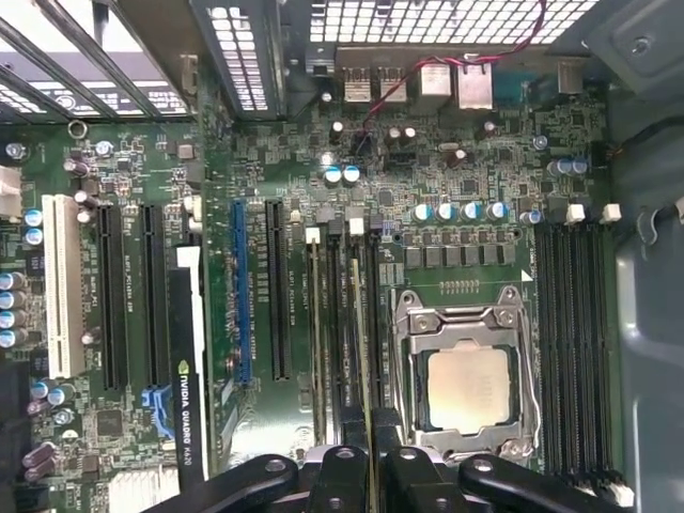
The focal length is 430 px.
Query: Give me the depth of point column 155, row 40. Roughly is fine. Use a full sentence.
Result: Measured from the camera, point column 155, row 40 is 14 cm away.
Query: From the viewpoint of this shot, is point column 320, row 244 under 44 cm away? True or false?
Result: True
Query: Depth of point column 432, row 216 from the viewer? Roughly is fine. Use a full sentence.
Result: From where the picture was taken, point column 432, row 216 is about 22 cm away.
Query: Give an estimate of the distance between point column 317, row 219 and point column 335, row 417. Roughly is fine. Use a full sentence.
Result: Going straight from point column 317, row 219 to point column 335, row 417 covers 10 cm.
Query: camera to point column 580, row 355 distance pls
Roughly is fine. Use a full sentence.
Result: The z-distance from the camera to point column 580, row 355 is 23 cm.
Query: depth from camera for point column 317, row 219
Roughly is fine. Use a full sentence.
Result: The distance from the camera to point column 317, row 219 is 21 cm.
